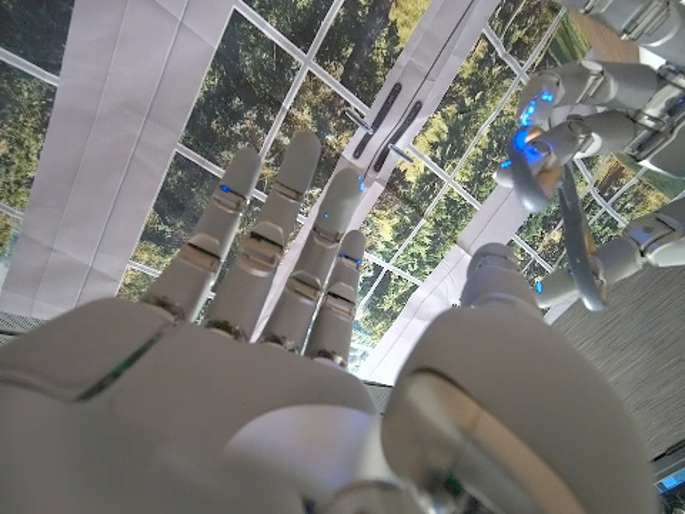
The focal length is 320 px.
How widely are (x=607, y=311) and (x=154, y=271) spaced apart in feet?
6.222

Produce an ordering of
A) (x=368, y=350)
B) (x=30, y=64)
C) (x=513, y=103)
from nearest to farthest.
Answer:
(x=30, y=64)
(x=513, y=103)
(x=368, y=350)

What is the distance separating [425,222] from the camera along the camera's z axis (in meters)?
0.664

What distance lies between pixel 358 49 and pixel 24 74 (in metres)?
0.443

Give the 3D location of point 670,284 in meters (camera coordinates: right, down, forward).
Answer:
(1.391, 0.114, 1.468)

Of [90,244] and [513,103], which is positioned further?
[513,103]

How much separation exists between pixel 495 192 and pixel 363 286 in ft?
1.094

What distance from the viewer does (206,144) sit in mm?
480

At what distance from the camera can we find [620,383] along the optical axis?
5.141 ft

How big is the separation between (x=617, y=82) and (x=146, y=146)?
1.713 feet

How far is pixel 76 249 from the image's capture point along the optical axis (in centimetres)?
47.8

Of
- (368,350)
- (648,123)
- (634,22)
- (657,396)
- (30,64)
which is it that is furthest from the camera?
(657,396)

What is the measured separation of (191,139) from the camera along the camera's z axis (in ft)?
1.547

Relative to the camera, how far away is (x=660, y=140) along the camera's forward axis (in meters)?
0.199

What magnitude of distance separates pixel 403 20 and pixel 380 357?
650 millimetres

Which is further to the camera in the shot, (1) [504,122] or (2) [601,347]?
(2) [601,347]

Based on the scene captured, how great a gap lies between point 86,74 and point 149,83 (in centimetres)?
7.3

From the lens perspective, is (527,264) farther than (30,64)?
Yes

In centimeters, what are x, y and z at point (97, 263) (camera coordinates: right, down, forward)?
(-40.5, 1.0, 49.5)

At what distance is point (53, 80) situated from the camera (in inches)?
15.36

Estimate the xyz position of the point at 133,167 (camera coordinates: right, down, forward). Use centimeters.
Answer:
(-31.8, -12.5, 46.2)

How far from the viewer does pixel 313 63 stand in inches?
18.85

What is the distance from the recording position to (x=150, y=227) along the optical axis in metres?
0.498
